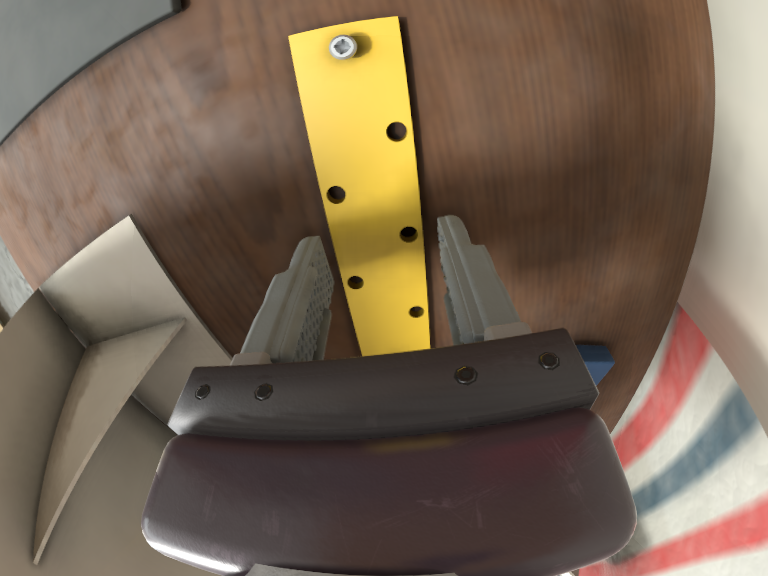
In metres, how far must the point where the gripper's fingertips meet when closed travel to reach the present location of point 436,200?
0.037

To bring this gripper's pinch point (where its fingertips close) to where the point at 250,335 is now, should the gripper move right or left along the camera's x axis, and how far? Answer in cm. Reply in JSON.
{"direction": "left", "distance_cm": 4.2}

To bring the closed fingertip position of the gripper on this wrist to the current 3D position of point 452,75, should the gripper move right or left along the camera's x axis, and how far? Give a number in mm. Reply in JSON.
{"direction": "right", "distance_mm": 31}

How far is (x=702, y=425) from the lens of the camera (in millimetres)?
182

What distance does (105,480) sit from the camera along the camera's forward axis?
0.534 ft

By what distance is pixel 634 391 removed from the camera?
27.6 cm

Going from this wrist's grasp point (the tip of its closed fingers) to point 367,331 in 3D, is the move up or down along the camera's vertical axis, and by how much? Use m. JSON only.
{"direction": "down", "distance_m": 0.045}

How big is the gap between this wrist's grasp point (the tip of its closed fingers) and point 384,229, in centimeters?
1.3

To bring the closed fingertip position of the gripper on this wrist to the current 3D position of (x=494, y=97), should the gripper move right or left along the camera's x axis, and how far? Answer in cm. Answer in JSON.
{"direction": "right", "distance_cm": 5.1}

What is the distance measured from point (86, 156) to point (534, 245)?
0.920ft

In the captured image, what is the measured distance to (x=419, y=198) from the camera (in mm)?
148

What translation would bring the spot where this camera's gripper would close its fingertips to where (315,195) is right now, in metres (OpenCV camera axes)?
(-0.033, -0.029, 0.001)

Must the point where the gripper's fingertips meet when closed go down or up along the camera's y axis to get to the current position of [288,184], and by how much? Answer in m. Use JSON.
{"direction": "up", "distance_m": 0.034}

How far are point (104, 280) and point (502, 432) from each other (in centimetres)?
27.0

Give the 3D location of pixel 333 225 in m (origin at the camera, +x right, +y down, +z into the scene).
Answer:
(-0.025, -0.031, 0.157)

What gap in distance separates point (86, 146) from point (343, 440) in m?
0.220

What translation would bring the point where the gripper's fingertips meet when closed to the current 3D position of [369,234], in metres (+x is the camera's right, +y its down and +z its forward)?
(-0.007, -0.009, 0.007)

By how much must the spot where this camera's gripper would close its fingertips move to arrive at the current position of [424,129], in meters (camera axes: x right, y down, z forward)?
(0.019, -0.055, -0.019)

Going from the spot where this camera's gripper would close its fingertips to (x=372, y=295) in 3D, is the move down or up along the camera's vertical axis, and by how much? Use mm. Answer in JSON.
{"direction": "down", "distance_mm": 22}

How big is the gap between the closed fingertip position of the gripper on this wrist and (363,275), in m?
0.027
